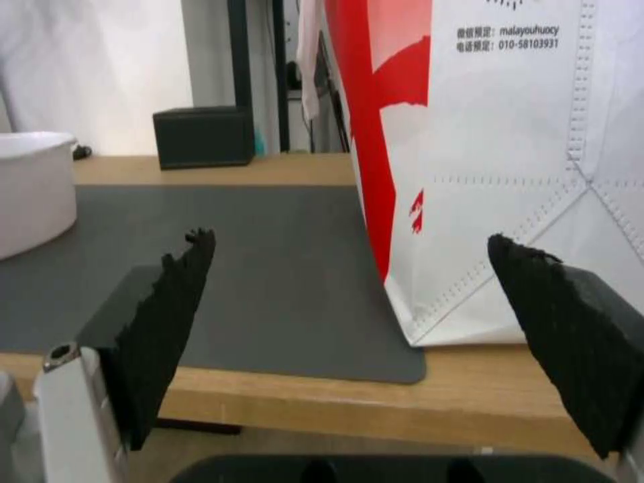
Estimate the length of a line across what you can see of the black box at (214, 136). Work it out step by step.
Physical size ≈ 22.3 cm
Edges: (156, 139), (254, 134)
Size in pixels = √((254 - 156)² + (139 - 134)²) = 98 px
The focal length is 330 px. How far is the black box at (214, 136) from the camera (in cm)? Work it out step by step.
Distance = focal length · physical size / size in pixels = 330 · 22.3 / 98 = 75.1 cm
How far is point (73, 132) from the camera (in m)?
0.939
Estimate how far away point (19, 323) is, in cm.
33.0
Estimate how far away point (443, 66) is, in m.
0.224
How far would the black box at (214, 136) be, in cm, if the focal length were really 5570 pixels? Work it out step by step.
Distance = focal length · physical size / size in pixels = 5570 · 22.3 / 98 = 1267.5 cm
